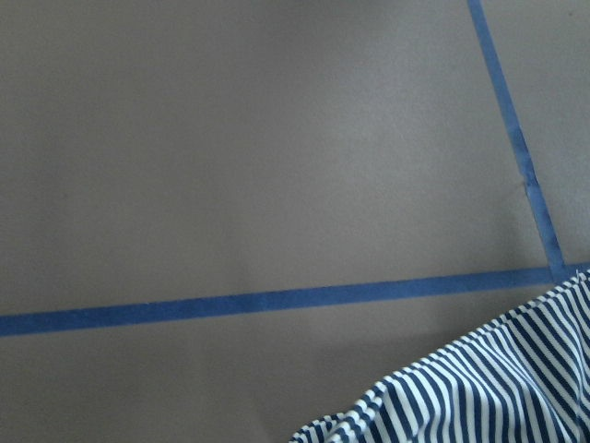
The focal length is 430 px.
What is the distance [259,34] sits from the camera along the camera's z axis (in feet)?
0.89

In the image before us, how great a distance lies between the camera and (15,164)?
0.23m

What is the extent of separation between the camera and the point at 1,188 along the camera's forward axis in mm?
223

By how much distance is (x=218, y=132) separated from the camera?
0.25 meters

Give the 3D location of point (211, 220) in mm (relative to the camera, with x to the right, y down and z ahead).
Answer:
(-45, -2, 229)

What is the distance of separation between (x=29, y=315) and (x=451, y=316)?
21.0 cm

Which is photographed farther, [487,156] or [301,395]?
[487,156]

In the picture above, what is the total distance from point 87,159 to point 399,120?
0.18 metres

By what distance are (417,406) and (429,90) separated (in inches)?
7.31

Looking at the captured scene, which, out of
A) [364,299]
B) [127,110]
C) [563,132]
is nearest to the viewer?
[364,299]

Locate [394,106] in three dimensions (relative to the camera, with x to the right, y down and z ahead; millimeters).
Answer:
(61, -72, 264)

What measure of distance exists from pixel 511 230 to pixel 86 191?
9.27 inches

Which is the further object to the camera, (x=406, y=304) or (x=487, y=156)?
(x=487, y=156)

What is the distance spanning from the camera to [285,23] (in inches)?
10.88

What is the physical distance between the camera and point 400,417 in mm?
189

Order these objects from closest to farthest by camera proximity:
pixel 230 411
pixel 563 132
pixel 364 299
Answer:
pixel 230 411 < pixel 364 299 < pixel 563 132

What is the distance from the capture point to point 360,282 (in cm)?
22.5

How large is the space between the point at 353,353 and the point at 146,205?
13.2cm

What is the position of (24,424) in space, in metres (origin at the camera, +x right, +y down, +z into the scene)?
(-0.121, 0.089, 0.190)

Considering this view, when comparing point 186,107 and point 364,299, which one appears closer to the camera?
point 364,299

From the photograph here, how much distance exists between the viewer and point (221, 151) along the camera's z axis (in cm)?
24.2

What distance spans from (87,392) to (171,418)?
0.133 feet

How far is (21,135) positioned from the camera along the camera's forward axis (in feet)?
0.77
